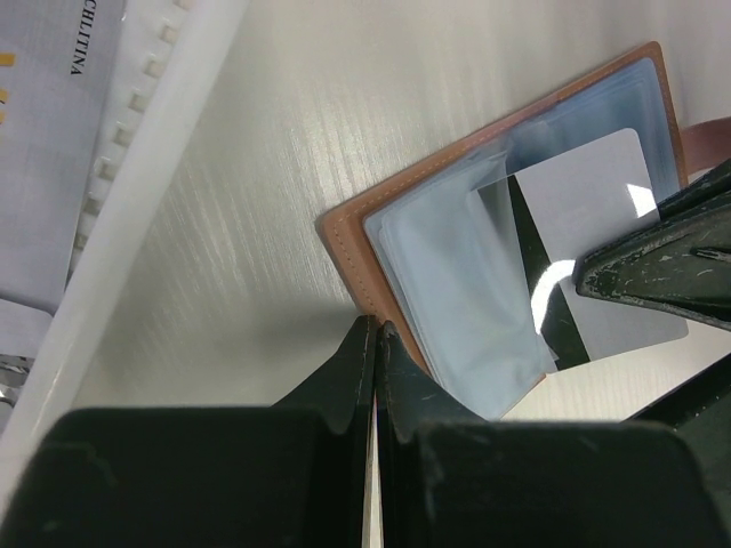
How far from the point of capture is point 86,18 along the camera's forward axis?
0.341ft

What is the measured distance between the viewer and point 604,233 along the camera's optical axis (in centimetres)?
14.6

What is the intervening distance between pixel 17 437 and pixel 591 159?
0.585ft

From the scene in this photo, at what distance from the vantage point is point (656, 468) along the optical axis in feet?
0.102

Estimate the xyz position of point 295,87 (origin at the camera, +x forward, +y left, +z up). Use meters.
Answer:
(0.127, 0.022, 0.054)

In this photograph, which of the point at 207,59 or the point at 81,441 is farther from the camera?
the point at 207,59

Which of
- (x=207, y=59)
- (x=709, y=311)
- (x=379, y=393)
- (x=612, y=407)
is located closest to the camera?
(x=379, y=393)

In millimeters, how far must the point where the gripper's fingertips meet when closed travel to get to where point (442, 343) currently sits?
24

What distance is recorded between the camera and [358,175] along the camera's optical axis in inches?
5.48

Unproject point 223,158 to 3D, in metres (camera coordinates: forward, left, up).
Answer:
(0.123, 0.041, 0.032)

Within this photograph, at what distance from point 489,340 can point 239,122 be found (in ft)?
0.359

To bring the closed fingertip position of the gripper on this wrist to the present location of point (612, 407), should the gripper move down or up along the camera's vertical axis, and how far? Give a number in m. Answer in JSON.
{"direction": "down", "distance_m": 0.044}

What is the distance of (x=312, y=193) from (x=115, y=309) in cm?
6.3

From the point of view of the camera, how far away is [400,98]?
0.460 ft

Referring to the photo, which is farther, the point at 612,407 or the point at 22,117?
the point at 612,407

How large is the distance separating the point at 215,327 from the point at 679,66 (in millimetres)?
213

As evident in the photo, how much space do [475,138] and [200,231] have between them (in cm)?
9.4

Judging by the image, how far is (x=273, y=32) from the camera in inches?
4.80

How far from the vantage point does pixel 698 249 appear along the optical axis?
0.133m

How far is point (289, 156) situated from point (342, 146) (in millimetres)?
17

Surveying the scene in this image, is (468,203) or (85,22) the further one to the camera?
(468,203)

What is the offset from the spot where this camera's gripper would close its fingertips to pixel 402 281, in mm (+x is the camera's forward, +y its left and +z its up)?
(-4, -9, 17)

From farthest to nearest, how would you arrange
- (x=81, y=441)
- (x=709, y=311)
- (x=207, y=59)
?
(x=709, y=311)
(x=207, y=59)
(x=81, y=441)

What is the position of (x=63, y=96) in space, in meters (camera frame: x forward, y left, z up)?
(0.105, 0.073, 0.042)

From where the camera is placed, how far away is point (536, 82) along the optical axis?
0.525 feet

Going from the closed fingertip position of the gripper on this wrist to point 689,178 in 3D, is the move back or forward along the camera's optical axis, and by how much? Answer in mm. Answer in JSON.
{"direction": "forward", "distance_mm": 45}

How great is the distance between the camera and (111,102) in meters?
0.109
